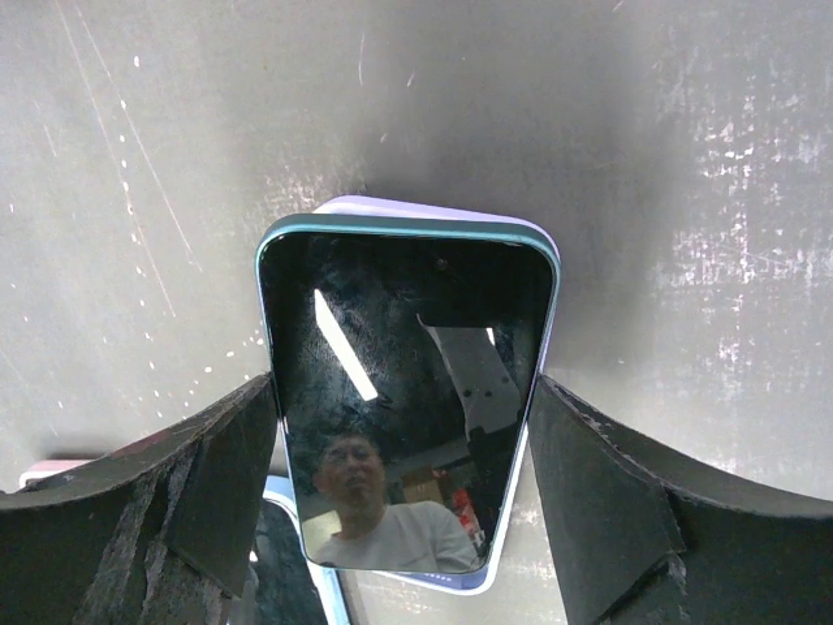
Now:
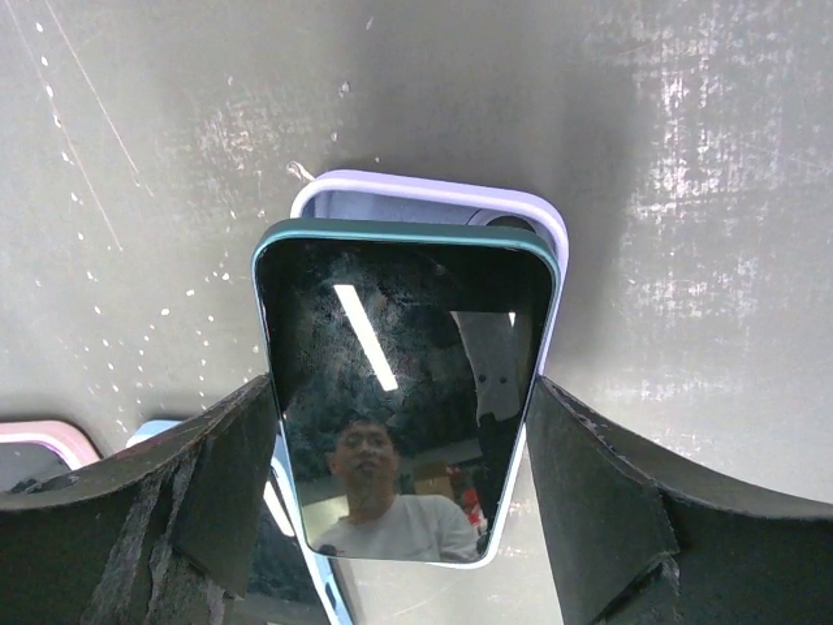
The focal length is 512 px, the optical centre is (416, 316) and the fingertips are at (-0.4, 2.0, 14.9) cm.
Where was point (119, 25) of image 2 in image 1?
[184, 136]
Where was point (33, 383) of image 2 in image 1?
[94, 425]
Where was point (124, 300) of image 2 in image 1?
[174, 357]
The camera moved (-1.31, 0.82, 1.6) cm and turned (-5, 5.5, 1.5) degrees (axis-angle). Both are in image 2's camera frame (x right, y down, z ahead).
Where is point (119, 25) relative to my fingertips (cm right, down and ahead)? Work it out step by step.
Same point in image 1: (184, 136)
Lens distortion: small
Corrected for the turn = (184, 136) rotated by (5, -5.5, -1.5) degrees = (106, 80)
Disparity in y = 80 - 25 = 55 px
Pixels from centre = 80 - 316 = -236 px
Depth = (focal length * move down - pixels from centre * move ahead) / disparity = (512 * 0.82 - (-236) * 1.6) / 55 = (419.84 - (-377.6)) / 55 = 797.44 / 55 = 14.5 cm
Right of the camera ≈ -8.6 cm
Down from the camera ≈ -8.4 cm
Offset = (right, down, depth) - fingertips = (-8.6, -8.4, 14.5) - (-0.4, 2.0, 14.9) = (-8.2, -10.4, -0.4) cm
Between the fingers? no
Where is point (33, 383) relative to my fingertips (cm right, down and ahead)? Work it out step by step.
Same point in image 1: (94, 425)
Lens distortion: small, but the parallax is too slight for a reliable depth
Depth by eye ≈ 22.4 cm
Right of the camera ≈ -17.0 cm
Down from the camera ≈ 3.0 cm
Offset = (right, down, depth) - fingertips = (-17.0, 3.0, 22.4) - (-0.4, 2.0, 14.9) = (-16.6, 1.0, 7.5) cm
Between the fingers? no
